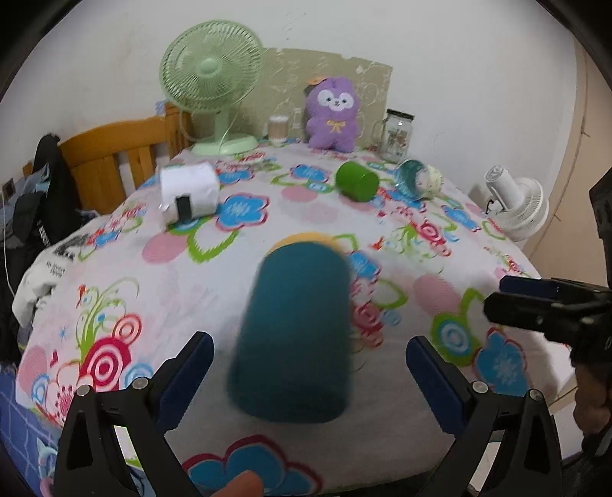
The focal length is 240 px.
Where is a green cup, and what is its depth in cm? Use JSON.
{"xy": [355, 182], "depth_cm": 30.9}
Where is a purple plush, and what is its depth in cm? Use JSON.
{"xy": [332, 104], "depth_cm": 48.3}
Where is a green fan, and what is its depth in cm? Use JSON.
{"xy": [196, 78], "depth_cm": 30.6}
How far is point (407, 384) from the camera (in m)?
0.141
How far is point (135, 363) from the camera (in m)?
0.127
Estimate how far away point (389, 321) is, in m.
0.182
